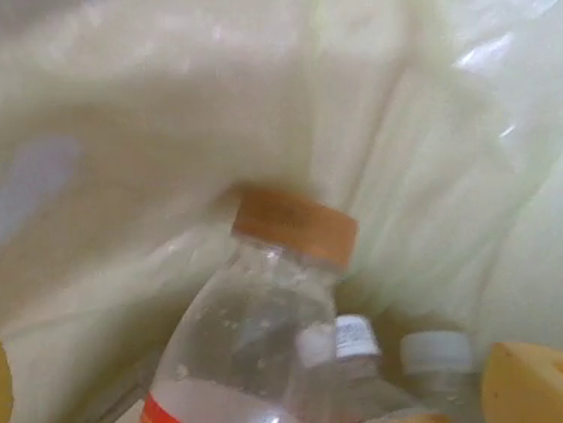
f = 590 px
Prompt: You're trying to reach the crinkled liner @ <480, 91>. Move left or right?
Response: Right.

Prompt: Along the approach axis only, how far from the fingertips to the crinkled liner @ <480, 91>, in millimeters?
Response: 77 mm.

